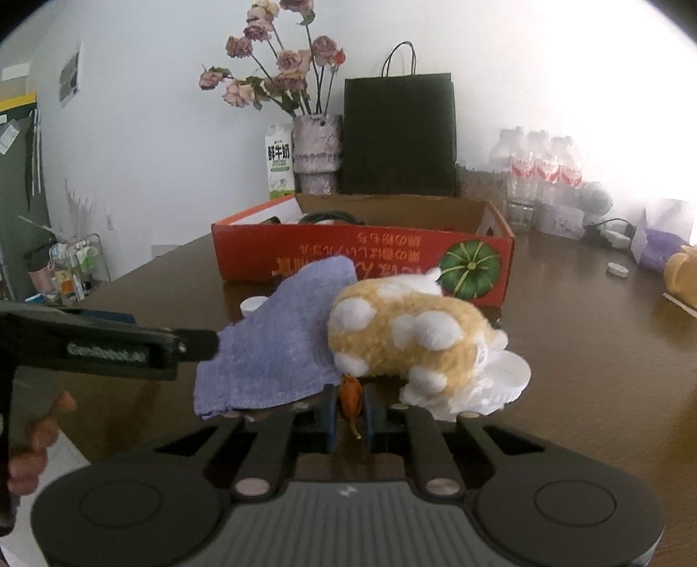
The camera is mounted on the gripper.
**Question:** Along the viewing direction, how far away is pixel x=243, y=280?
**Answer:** 0.376 m

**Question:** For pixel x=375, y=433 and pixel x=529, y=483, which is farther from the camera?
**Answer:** pixel x=375, y=433

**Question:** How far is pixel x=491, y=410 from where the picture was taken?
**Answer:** 0.169 m

